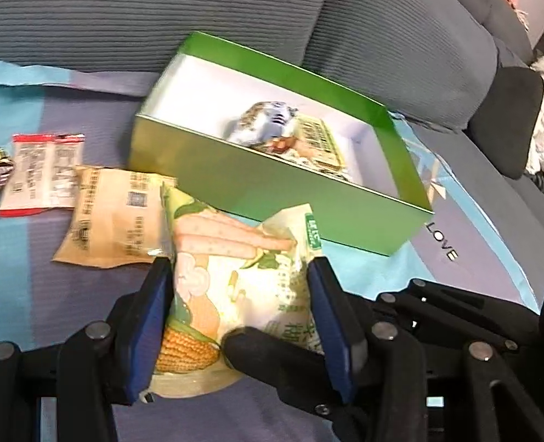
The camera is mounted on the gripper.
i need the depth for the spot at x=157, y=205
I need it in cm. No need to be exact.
23 cm.
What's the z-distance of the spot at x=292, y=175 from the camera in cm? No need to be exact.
26 cm.
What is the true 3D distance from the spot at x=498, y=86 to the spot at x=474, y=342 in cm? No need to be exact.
108 cm.
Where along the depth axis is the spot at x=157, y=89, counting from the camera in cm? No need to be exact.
25 cm.
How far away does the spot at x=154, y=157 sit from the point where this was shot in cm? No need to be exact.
25 cm.
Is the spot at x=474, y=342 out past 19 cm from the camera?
Nope.
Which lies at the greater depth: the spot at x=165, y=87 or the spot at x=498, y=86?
The spot at x=498, y=86.
